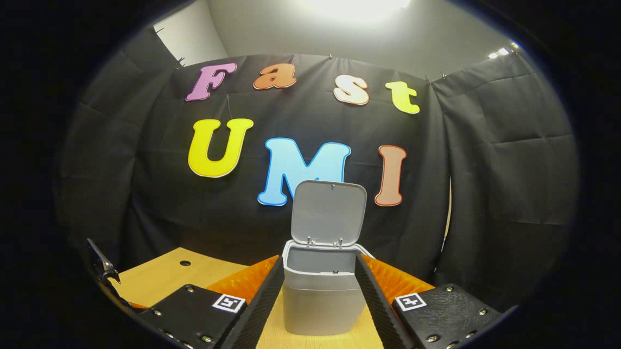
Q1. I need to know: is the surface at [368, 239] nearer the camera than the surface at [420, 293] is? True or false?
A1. False

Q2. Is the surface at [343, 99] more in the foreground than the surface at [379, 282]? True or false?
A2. False

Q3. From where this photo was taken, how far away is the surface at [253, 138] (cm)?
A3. 66.1 centimetres

